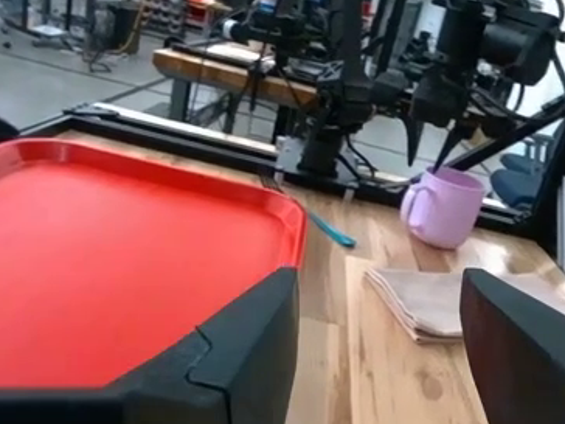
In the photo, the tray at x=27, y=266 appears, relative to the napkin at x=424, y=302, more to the left.
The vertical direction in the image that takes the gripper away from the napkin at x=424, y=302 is up.
